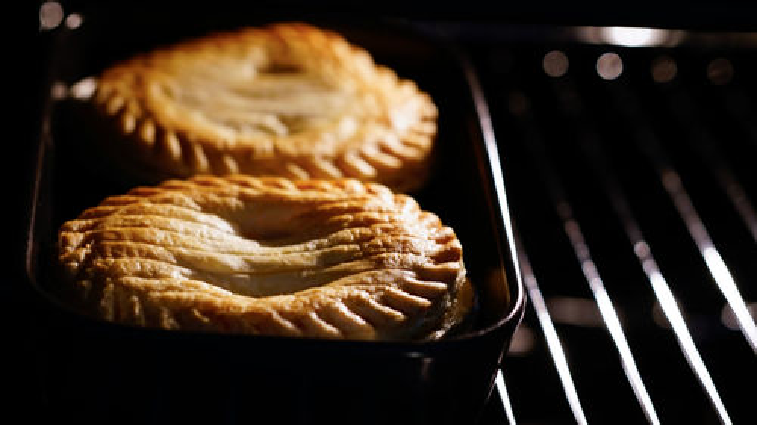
Quick question, how long is the golden brown pie at (267, 260), in centimetres? Round it.
Answer:
15 cm
distance camera the golden brown pie at (267, 260)
Use centimetres. Round it.
Answer:
58 cm
